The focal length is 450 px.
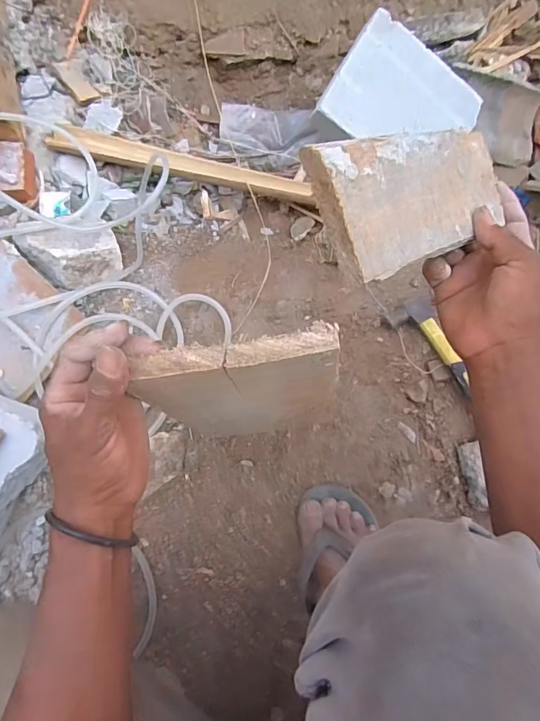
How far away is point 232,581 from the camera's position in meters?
0.595

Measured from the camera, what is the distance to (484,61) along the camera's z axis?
865 millimetres

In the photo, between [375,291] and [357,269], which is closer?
[357,269]

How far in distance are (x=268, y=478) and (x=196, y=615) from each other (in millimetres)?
199

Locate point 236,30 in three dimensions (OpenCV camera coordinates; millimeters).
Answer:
(-61, -610, 835)

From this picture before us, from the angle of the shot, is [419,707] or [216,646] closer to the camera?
[419,707]

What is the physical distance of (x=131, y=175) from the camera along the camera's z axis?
2.668ft

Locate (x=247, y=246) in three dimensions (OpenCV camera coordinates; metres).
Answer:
(-0.042, -0.214, 0.845)

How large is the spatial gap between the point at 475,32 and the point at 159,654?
1157 mm

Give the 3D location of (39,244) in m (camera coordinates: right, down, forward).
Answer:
(-0.327, -0.164, 0.642)

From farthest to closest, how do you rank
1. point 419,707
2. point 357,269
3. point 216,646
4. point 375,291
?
1. point 375,291
2. point 216,646
3. point 357,269
4. point 419,707

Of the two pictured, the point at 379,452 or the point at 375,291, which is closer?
the point at 379,452

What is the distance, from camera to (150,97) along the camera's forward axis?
841 mm

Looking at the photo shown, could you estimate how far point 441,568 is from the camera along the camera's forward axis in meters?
0.198

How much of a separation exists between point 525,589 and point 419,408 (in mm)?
438

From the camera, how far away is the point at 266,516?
609 mm

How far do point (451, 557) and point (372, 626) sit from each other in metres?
0.046

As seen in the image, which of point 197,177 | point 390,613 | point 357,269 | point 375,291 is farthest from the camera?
point 197,177

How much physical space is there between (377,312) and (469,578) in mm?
512

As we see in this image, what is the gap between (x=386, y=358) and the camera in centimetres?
64.5

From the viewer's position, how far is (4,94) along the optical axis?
69.6cm

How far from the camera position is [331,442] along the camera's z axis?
0.625 m

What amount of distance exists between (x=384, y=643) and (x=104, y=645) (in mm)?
198
